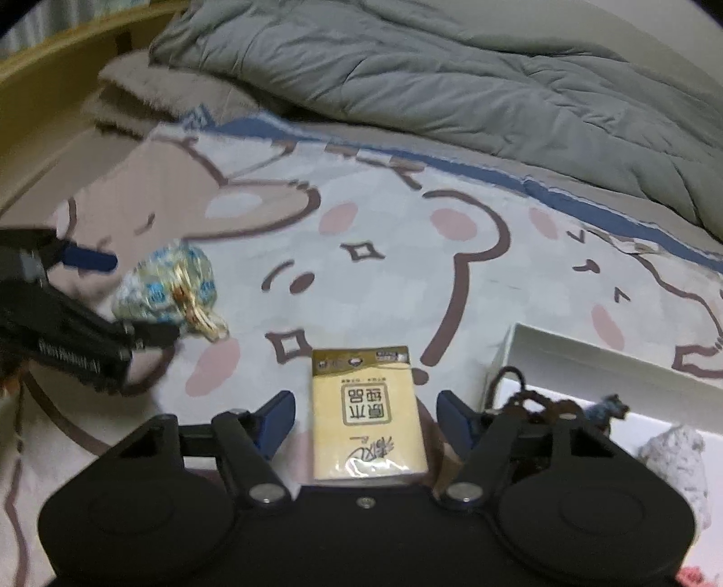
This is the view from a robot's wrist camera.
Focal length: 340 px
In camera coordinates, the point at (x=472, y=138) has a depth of 46.4 cm.
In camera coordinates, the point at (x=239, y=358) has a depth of 20.2 cm.
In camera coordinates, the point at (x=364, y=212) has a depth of 30.1 cm.
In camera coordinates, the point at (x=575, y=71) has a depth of 51.1 cm.
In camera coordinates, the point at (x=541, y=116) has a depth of 42.5 cm.
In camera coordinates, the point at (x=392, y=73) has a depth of 45.6 cm.
